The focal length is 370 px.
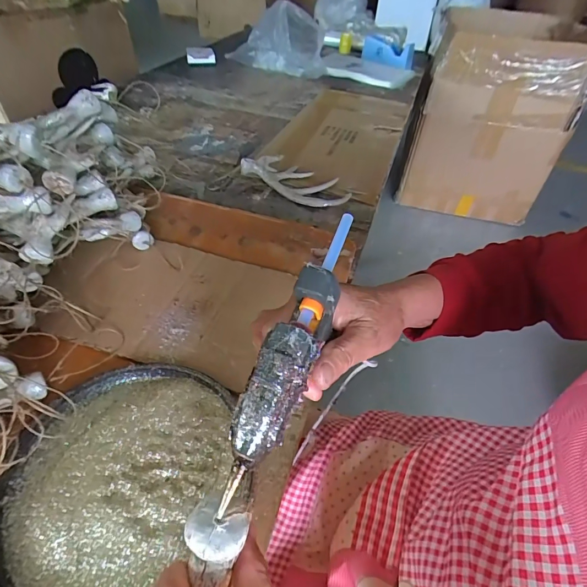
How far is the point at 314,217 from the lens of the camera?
2.326 feet

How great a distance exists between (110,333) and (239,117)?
0.821m

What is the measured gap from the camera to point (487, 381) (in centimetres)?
110.9

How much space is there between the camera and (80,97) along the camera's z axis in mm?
442

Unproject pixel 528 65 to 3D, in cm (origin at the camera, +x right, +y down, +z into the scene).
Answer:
(96.2, -93.5, 150.1)

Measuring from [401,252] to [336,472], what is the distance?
4.456 feet

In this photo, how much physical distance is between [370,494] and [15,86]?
4.740 feet

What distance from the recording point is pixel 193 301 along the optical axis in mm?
513

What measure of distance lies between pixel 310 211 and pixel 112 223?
35.7 centimetres

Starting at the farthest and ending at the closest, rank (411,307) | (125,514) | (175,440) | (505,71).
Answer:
1. (505,71)
2. (175,440)
3. (125,514)
4. (411,307)

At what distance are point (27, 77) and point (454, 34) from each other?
167.5cm

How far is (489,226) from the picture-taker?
73.31 inches

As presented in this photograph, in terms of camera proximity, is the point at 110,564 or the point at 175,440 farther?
the point at 175,440

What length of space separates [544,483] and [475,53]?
1834 millimetres

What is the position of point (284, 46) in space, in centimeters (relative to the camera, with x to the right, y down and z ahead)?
(-3.0, -87.0, 129.1)

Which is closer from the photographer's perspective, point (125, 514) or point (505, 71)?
point (125, 514)

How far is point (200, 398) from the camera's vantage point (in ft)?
1.348

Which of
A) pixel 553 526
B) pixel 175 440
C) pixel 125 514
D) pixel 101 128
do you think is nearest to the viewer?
pixel 553 526

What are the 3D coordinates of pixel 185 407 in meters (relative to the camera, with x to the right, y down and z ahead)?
(-0.119, 0.125, 0.404)

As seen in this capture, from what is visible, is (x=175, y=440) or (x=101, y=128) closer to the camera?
(x=175, y=440)

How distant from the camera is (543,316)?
362mm

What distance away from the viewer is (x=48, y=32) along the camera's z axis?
43.56 inches

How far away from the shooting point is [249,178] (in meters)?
0.780
